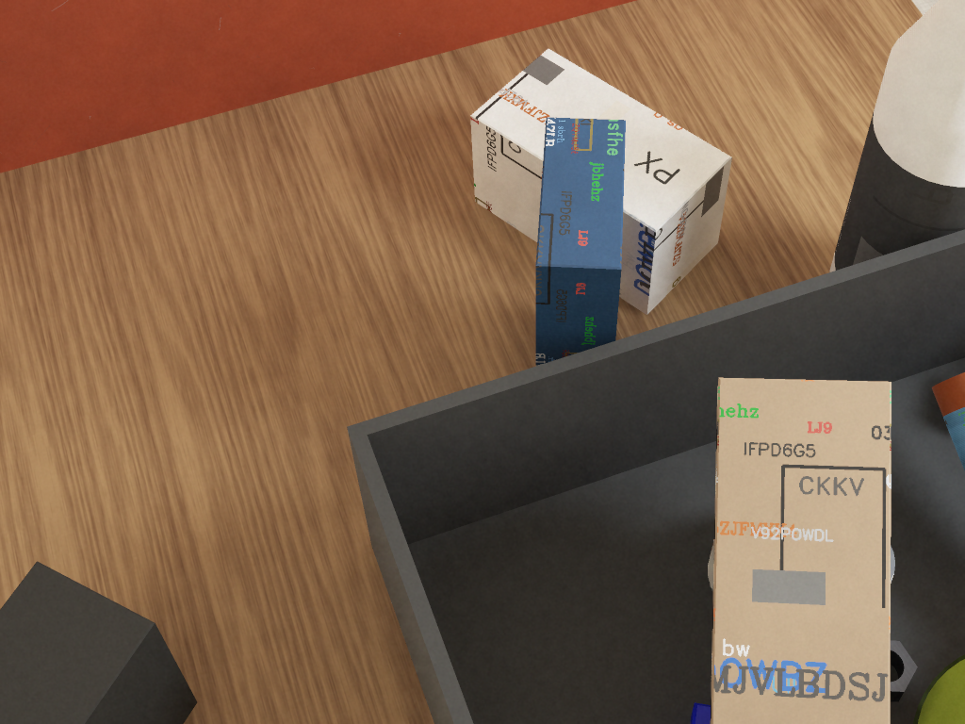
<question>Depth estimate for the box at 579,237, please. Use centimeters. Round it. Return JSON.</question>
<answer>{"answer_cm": 65}</answer>
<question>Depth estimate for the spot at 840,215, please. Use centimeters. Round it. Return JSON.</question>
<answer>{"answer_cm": 87}</answer>
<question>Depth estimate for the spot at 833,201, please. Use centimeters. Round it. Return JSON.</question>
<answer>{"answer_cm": 88}</answer>
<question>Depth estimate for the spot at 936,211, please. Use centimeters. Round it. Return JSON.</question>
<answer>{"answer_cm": 70}</answer>
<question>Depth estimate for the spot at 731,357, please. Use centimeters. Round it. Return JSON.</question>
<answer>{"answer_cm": 72}</answer>
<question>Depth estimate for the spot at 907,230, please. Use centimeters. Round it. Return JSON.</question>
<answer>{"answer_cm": 72}</answer>
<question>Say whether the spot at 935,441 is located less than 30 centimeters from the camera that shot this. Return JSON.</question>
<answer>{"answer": false}</answer>
